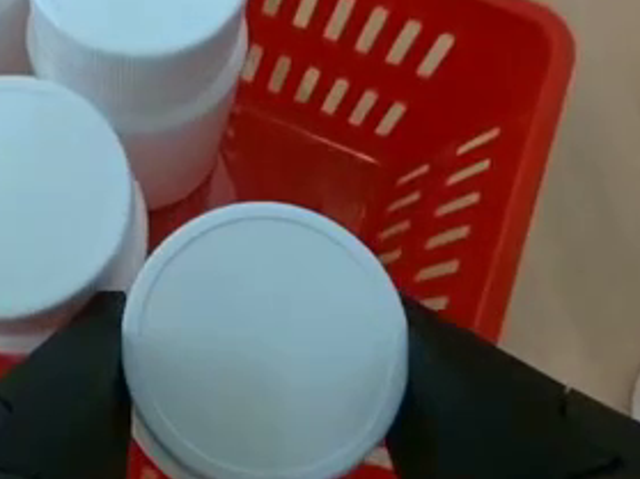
Input: Give me the depth of the point at (x=37, y=40). (Unit: centimeters) Answer in JSON.
Output: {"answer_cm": 11.2}
Input: Is the separation between the pill bottle at (x=267, y=354) and the camera under 4 centimetres? Answer in JSON.
Output: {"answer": false}
Input: Estimate how far the red basket at (x=469, y=42) lies from the pill bottle at (x=267, y=354) in the physical scene. (Unit: centimeters) Answer in JSON.
Output: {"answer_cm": 8.5}
Input: For the point at (x=264, y=464) and the red basket at (x=469, y=42), whose distance to the camera is larger? Answer in JSON.
Output: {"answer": "red basket at (x=469, y=42)"}
